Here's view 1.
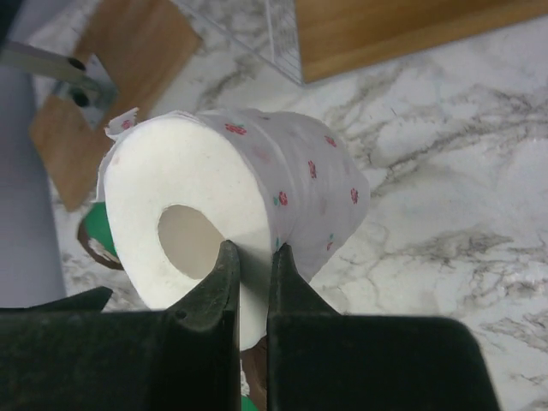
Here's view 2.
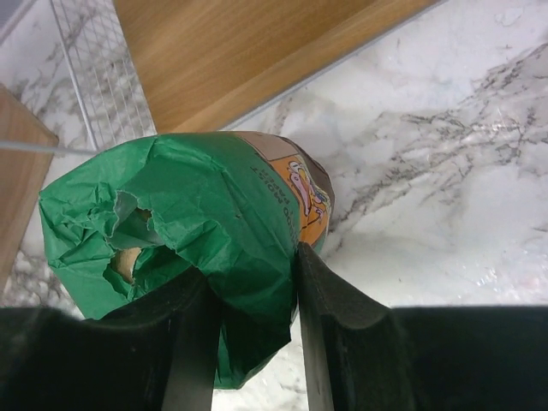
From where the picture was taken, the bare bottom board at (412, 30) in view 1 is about thirty-six centimetres away.
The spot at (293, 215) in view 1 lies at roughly fourteen centimetres from the camera.
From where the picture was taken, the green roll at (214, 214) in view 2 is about eleven centimetres away.
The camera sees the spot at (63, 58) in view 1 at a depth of fifty-three centimetres.
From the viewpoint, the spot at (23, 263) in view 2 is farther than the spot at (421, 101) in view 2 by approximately twenty-two centimetres.
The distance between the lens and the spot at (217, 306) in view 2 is eleven centimetres.
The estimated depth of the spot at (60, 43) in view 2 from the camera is thirty-nine centimetres.
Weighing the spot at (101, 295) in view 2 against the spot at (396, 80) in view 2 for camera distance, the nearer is the spot at (101, 295) in view 2.
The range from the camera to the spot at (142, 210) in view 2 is thirteen centimetres.
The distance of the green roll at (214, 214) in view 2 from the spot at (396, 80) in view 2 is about nineteen centimetres.
